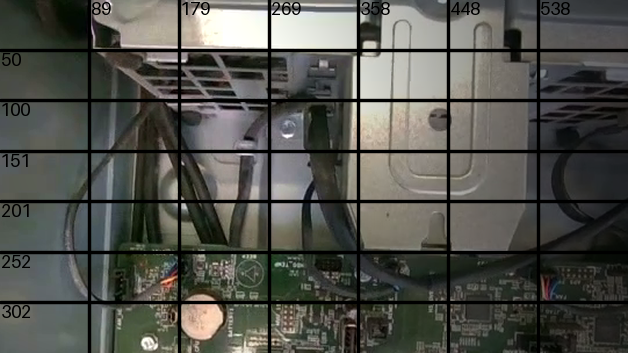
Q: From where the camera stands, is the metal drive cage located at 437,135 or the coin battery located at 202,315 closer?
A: metal drive cage
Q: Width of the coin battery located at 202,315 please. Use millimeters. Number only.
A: 21
